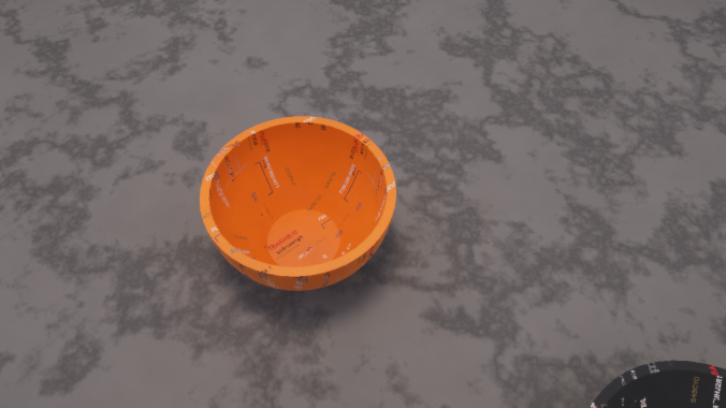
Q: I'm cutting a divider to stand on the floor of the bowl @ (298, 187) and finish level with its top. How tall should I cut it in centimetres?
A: approx. 4.8 centimetres
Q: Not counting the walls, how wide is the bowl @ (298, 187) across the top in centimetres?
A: approx. 8.3 centimetres
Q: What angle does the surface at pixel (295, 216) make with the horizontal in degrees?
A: approx. 1 deg
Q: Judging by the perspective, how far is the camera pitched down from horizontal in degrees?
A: approx. 56 deg
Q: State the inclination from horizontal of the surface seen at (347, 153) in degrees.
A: approx. 78 deg
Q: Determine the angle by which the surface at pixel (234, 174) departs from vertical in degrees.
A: approx. 14 deg
